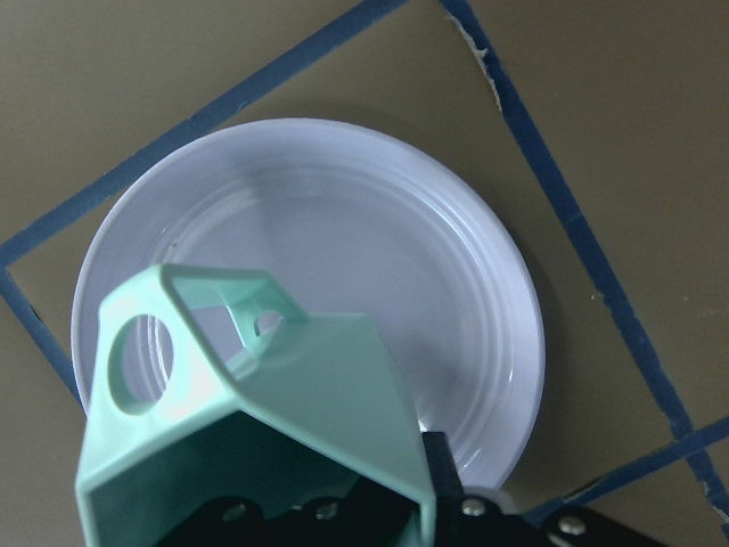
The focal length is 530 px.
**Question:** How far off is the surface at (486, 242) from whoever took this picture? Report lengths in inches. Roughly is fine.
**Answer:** About 8 in.

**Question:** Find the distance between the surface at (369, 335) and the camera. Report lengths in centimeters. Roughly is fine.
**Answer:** About 21 cm.

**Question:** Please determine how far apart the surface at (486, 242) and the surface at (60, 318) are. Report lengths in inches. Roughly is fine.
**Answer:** About 8 in.

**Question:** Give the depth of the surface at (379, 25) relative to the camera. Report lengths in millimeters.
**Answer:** About 217 mm.

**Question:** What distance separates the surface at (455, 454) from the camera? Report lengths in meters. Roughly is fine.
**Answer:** About 0.24 m.

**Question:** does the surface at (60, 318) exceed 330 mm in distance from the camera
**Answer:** No.

